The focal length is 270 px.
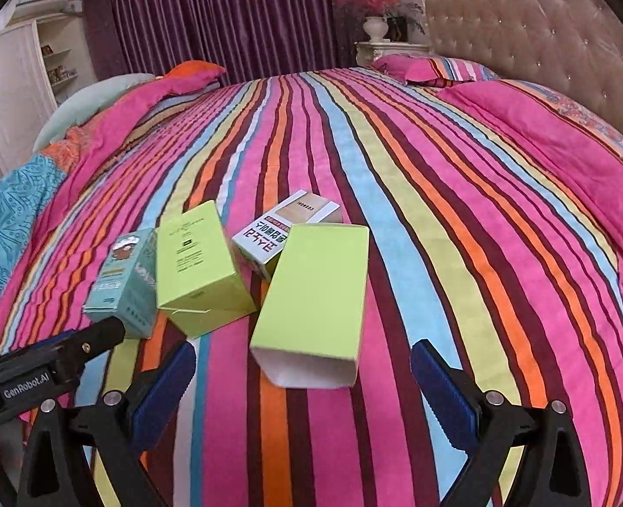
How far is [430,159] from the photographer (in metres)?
0.324

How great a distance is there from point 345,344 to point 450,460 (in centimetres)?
10.1

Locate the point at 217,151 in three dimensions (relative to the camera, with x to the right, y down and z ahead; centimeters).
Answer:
(-15.8, -17.6, 41.1)

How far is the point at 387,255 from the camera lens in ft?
0.689

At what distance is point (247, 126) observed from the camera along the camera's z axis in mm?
492

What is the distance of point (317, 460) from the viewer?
0.114 metres

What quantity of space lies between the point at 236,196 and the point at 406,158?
0.225 m

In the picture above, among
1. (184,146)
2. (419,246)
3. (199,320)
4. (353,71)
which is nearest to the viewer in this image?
(199,320)

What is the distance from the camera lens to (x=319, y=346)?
0.350 feet

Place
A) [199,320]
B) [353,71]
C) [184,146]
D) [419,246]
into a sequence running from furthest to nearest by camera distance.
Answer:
1. [353,71]
2. [184,146]
3. [419,246]
4. [199,320]

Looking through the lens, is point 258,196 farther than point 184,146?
No

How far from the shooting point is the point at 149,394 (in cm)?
6.4

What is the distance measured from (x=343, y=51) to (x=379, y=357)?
108.86 inches

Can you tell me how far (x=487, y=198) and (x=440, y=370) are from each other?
0.839 feet

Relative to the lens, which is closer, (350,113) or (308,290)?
(308,290)

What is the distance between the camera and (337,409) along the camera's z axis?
0.134 meters

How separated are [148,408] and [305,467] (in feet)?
0.322

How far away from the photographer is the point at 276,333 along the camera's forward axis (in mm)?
113

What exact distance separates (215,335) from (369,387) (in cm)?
11.4

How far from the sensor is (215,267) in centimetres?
16.0

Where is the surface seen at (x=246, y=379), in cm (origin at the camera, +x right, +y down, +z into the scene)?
(-4.2, 8.1, 15.3)

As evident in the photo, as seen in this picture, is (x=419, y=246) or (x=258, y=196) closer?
(x=419, y=246)

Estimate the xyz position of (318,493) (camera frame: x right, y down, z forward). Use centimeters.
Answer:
(0.5, 12.8, 9.9)
